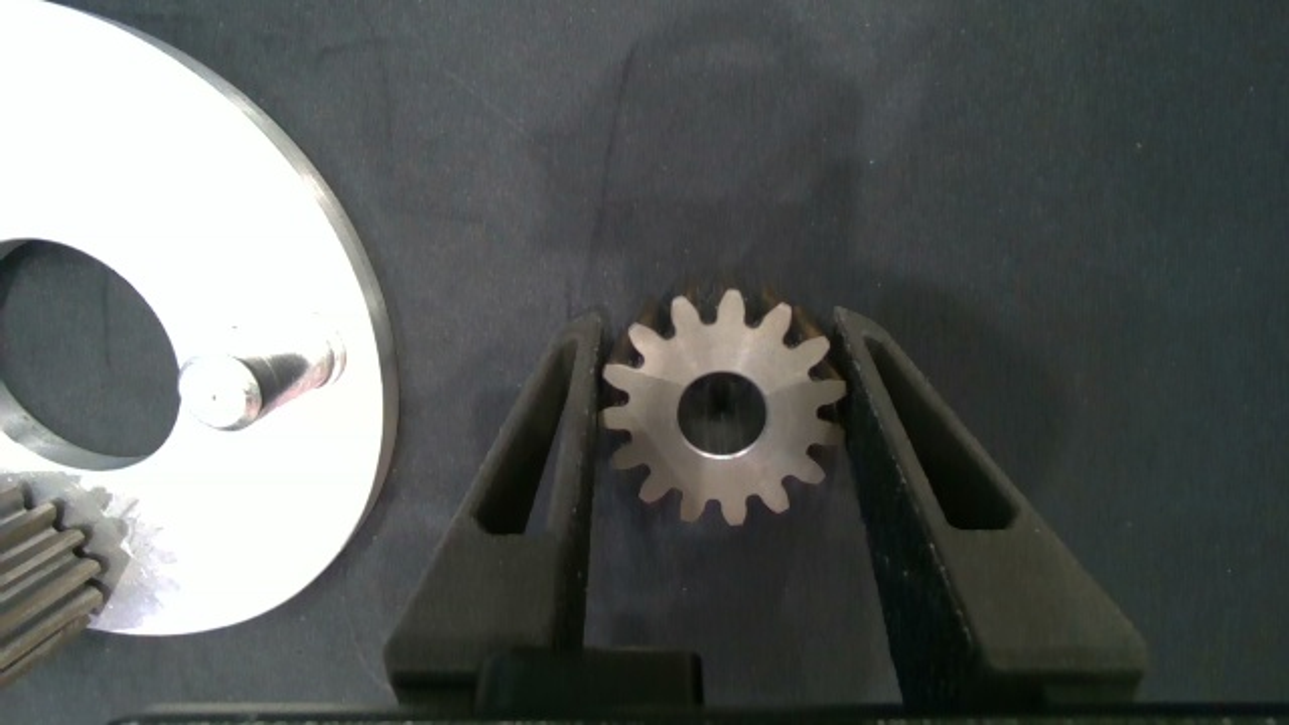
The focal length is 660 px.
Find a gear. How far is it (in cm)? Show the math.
Location: (732, 351)
Edge pixels: (714, 498), (732, 290)
Span in the image = sqrt((732 - 714)^2 + (498 - 290)^2) = 209 px
True span ≈ 3.6 cm
Distance = focal length * true span / span in the image = 660 * 3.6 / 209 = 11.4 cm
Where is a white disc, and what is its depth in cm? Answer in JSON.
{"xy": [154, 178], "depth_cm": 12.2}
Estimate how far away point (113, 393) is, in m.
0.14
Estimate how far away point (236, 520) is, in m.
0.14
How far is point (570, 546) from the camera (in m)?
0.07
